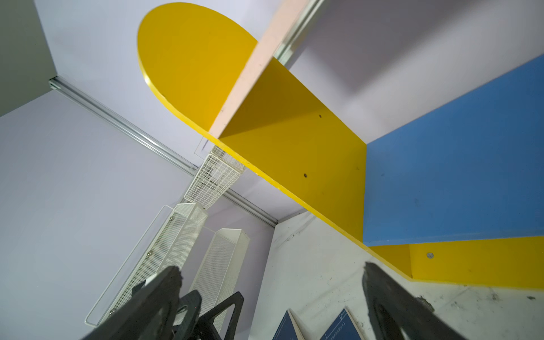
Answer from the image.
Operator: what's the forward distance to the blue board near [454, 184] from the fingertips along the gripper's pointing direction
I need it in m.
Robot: 0.127 meters
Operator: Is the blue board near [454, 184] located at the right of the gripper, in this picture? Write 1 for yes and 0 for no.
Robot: 1
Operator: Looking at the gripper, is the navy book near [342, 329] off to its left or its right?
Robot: Right
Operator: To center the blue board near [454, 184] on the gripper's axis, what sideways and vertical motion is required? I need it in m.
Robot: 0.222 meters right; 0.034 meters down
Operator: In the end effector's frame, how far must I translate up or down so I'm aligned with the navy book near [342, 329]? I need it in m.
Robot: 0.356 meters down
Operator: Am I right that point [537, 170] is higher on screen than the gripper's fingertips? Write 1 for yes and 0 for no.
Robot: 1
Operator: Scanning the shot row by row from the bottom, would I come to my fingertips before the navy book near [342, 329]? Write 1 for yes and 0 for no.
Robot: 0
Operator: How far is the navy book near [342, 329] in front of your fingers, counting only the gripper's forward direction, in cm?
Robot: 13.6 centimeters
